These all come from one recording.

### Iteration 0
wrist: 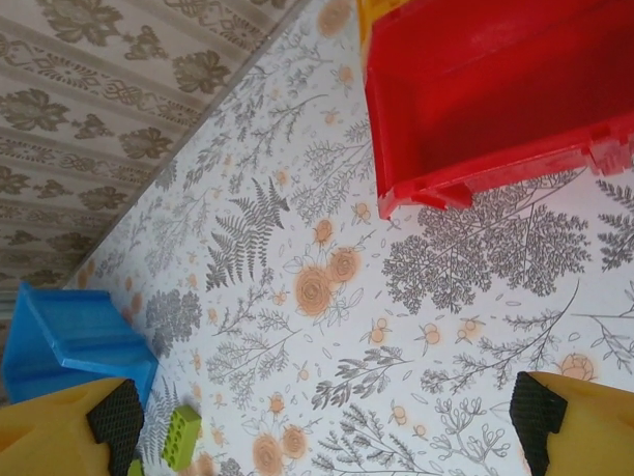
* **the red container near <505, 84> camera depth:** 11.1 inches
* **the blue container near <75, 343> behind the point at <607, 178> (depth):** 9.7 inches

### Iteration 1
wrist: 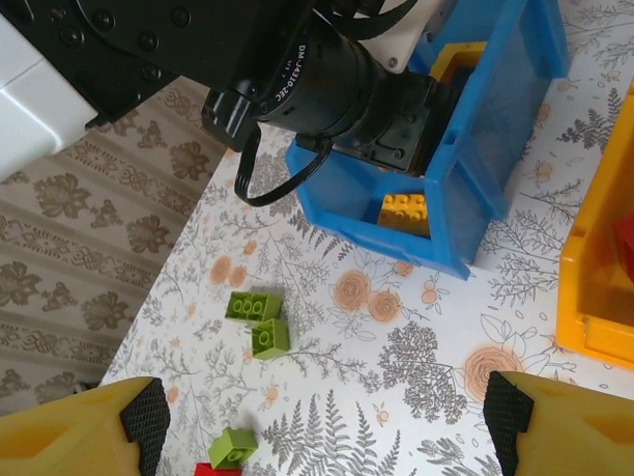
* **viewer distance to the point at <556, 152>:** 12.5 inches
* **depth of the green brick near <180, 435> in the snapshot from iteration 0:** 18.0 inches
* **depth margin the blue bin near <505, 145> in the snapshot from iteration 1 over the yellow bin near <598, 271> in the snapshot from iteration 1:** 2.8 inches
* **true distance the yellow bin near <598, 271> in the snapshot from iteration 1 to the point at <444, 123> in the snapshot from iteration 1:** 5.0 inches
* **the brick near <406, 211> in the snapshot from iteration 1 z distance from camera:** 14.0 inches
